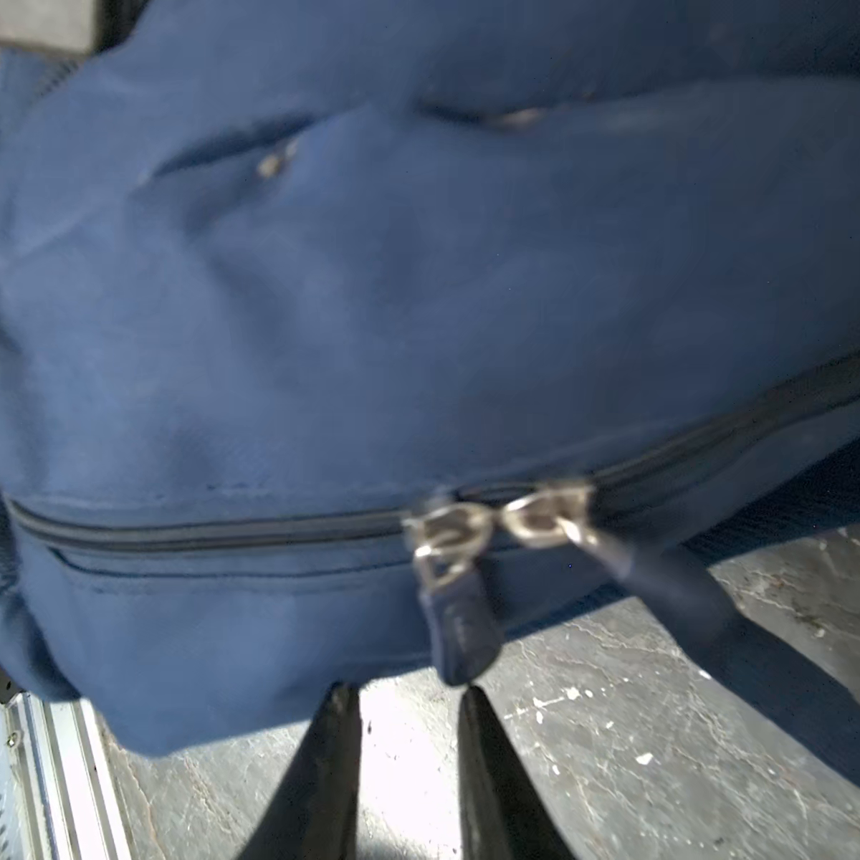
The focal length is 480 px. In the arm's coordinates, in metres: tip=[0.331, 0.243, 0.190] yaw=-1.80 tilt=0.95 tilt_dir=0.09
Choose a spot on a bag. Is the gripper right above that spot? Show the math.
Bag: pixel (394, 297)
Spot straight below the gripper: (546, 672)
Gap right in the image ≈ 0.021 m, ignoring height (the point only appears left of the landing spot because of the viewpoint)
Gap up in the image ≈ 0.048 m
Image right, in the arm's axes = (cos(yaw), sin(yaw)) = (cos(-1.80), sin(-1.80)) = (-0.227, -0.974)
Image up, in the arm's axes = (-sin(yaw), cos(yaw)) = (0.974, -0.227)
Move = gap right × image right + gap up × image up = 0.021 × (-0.227, -0.974) + 0.048 × (0.974, -0.227) = (0.042, -0.031) m
Goal = tip + move = (0.331, 0.243) + (0.042, -0.031) = (0.373, 0.212) m
Length of the move = √(0.042² + (-0.031)²) = 0.052 m
Lined up (within 0.02 m)? 0.052 ≥ 0.02, so no
